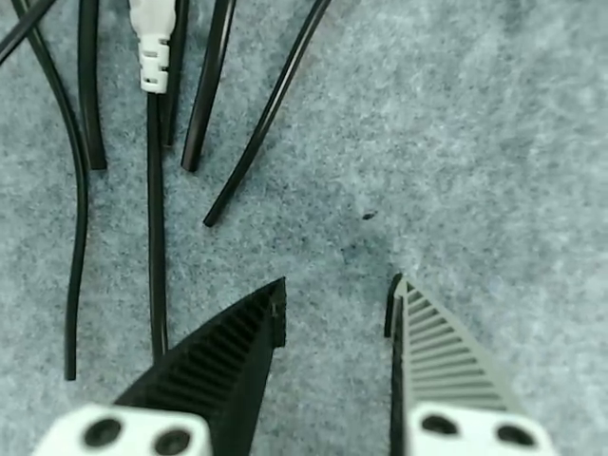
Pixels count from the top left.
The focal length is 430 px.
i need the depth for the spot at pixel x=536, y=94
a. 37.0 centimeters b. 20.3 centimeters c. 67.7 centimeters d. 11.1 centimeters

d.

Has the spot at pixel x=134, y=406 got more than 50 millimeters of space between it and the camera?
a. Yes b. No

a.

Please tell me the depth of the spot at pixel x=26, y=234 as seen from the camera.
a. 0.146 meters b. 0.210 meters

a.

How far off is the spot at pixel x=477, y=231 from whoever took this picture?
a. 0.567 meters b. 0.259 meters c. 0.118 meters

c.

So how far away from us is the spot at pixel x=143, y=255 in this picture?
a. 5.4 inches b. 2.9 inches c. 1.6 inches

a.

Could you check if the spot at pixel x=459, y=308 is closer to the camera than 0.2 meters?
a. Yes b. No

a.

